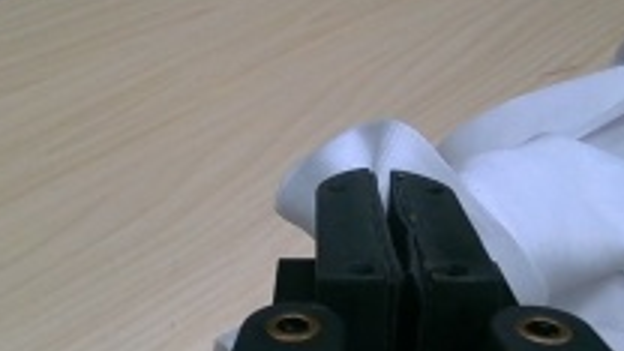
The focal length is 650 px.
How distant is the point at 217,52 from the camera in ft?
1.29

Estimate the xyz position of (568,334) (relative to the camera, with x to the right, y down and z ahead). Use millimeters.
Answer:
(29, 18, 71)

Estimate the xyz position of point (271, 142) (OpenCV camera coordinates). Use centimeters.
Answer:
(-2.0, -1.7, 33.4)

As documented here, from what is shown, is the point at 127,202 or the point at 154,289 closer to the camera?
the point at 154,289

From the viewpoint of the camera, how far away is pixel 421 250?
0.09 metres

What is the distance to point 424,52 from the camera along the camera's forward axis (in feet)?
1.29

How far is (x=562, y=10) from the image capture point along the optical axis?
42.8 cm

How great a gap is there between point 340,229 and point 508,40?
345 mm

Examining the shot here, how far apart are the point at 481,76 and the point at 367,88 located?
68mm

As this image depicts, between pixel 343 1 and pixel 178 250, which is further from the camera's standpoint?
pixel 343 1

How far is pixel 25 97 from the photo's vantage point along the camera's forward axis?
1.194ft

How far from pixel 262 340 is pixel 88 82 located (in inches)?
13.15

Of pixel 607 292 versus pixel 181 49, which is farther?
pixel 181 49

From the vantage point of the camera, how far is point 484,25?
415 mm

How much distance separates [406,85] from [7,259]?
223 mm

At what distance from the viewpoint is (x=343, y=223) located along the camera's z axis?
9.2 centimetres

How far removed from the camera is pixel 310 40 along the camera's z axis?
1.320 feet

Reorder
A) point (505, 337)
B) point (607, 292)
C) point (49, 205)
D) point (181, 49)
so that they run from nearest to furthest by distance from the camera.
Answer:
point (505, 337), point (607, 292), point (49, 205), point (181, 49)

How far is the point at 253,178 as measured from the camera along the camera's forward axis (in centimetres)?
31.5

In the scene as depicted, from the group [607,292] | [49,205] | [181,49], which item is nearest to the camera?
[607,292]

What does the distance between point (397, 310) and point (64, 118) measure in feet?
1.00

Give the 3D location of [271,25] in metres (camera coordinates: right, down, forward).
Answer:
(-0.025, -0.095, 0.416)

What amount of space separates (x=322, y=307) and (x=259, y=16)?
0.37 meters
